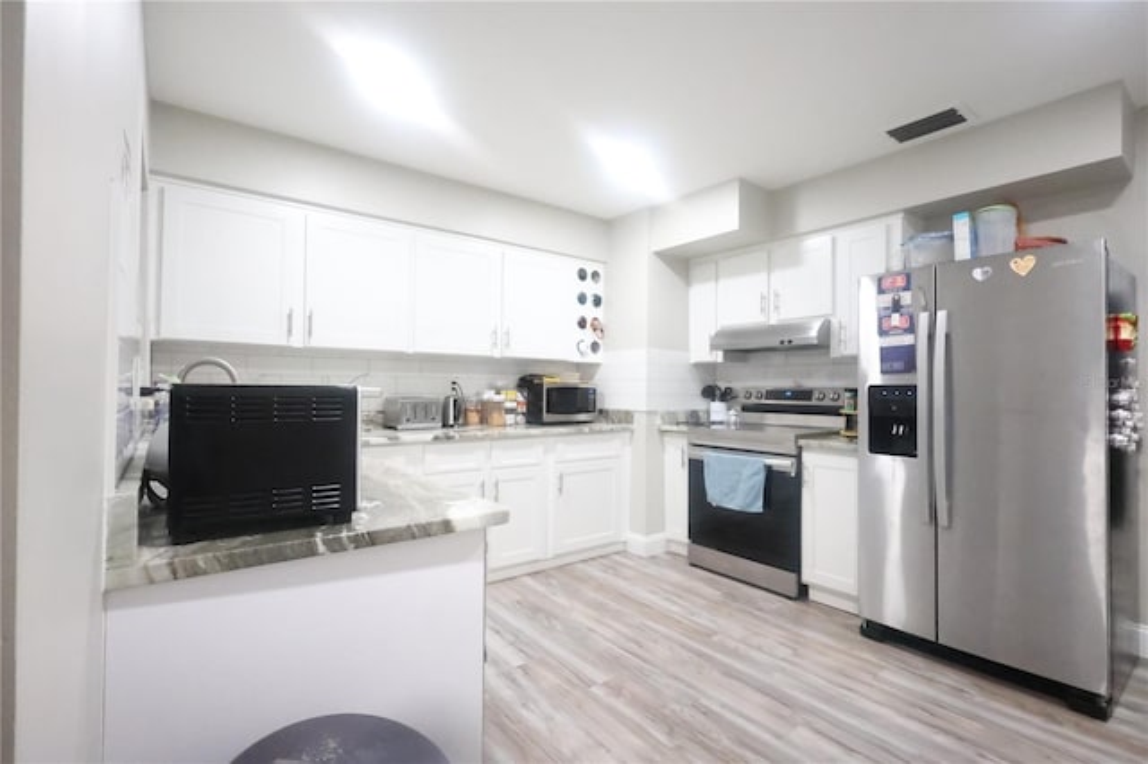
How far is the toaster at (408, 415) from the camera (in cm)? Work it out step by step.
Endpoints: (381, 413), (442, 413)
Real span ≈ 36.6 cm
Span in the image = 442 - 381 = 61 px
Focal length ≈ 540 px
Distance from the camera = focal length · real span / span in the image = 540 · 36.6 / 61 = 324.0 cm
